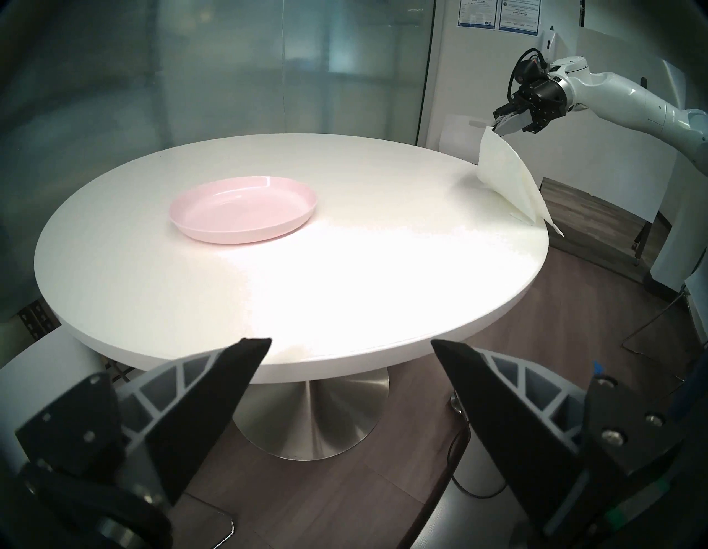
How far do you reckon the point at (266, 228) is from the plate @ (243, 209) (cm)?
Best guess: 9.7 cm.
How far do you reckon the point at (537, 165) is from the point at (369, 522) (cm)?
Best guess: 226.8 cm.
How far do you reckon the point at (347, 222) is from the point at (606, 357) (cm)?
Best guess: 151.3 cm.
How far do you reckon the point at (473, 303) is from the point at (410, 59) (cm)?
Best guess: 195.7 cm.
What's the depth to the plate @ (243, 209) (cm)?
It's about 35.2 cm away.
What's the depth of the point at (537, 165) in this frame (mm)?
Somewhere near 1787 mm.
